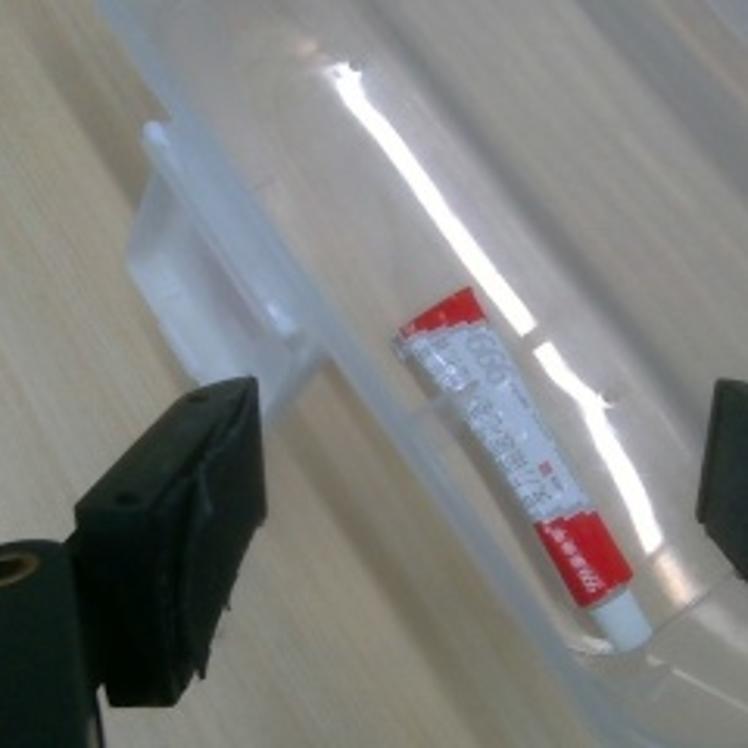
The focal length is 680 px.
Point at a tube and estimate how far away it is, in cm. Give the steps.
Pixel: (450, 341)
Opposite edges: (430, 311), (623, 649)
Span in pixels = sqrt((623 - 430)**2 + (649 - 311)**2) = 389 px
Actual span ~ 12.6 cm
Distance from the camera = focal length * actual span / span in pixels = 680 * 12.6 / 389 = 22.0 cm
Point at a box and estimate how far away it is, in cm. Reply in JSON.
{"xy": [724, 194], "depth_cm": 25.5}
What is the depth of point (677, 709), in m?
0.220
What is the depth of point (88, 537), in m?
0.066
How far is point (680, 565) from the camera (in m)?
0.229
